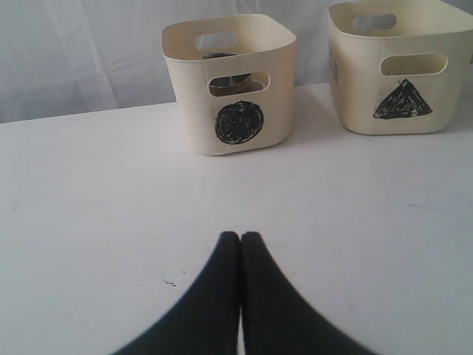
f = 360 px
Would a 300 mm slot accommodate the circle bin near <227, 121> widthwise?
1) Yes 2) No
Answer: 1) Yes
